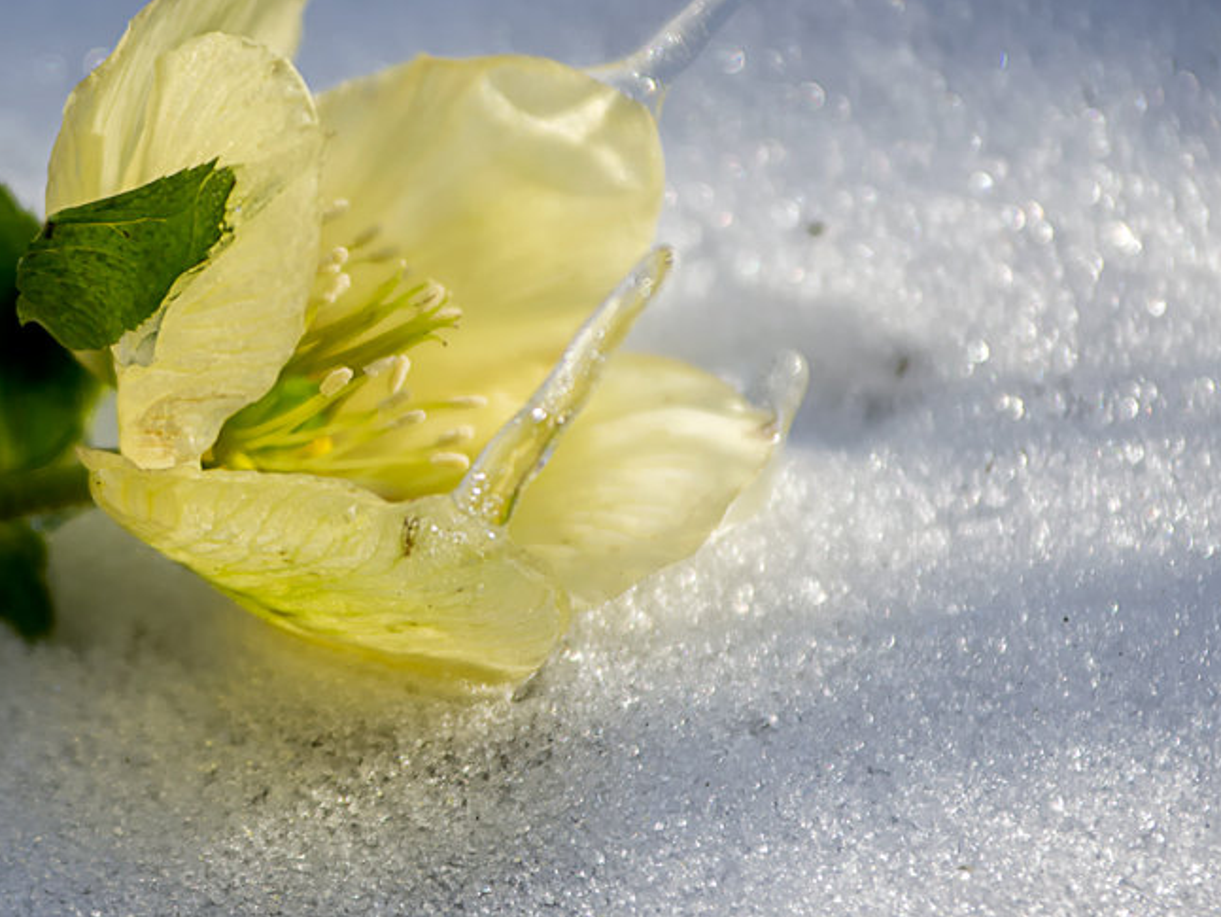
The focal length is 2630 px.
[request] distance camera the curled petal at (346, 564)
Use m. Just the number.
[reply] 0.177
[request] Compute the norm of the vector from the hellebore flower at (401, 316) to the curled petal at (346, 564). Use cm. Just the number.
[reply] 3.1
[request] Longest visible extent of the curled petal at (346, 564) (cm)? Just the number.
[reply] 3.3
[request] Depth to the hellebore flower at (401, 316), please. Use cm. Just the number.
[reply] 20.3
